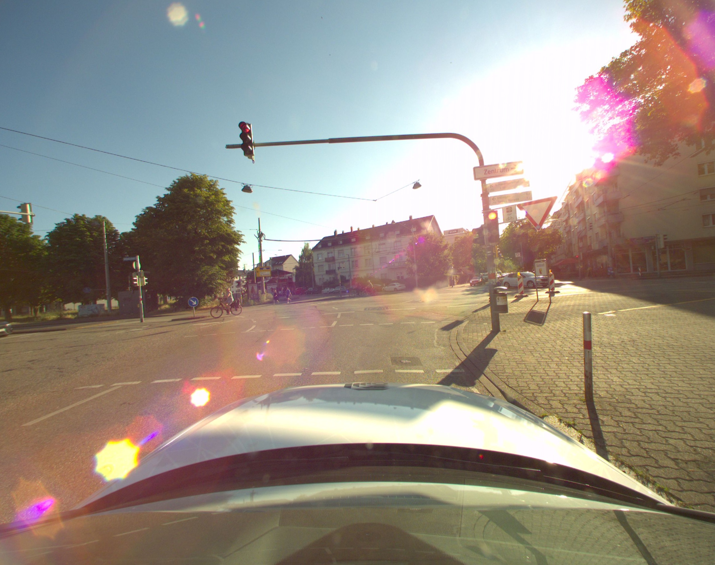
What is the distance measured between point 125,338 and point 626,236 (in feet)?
152

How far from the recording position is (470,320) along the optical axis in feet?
29.6

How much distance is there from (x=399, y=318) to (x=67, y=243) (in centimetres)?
4507

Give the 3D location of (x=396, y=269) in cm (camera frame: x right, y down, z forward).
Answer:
(879, -295, 6852)

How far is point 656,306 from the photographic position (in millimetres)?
7979

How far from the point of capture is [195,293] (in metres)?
30.7

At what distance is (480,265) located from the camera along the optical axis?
78.5m

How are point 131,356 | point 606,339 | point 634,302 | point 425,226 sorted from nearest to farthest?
point 606,339 < point 131,356 < point 634,302 < point 425,226

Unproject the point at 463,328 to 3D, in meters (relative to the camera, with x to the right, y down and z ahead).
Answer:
(2.96, 1.37, 7.85)

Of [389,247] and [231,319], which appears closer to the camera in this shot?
[231,319]

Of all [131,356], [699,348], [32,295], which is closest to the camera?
[699,348]

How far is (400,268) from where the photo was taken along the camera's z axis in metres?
67.9

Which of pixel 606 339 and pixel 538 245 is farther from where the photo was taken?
pixel 538 245

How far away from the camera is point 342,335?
24.9 ft

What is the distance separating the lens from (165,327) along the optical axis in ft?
43.3

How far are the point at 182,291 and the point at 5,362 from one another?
25339 millimetres

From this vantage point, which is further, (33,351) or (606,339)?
(33,351)

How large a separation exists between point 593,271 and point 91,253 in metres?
63.7

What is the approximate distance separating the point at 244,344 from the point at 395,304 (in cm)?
1020

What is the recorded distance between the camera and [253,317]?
14298 mm

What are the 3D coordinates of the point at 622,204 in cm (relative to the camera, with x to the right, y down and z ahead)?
(3079, -895, 3168)

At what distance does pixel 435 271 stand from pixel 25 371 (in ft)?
151

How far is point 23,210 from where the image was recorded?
11.8m
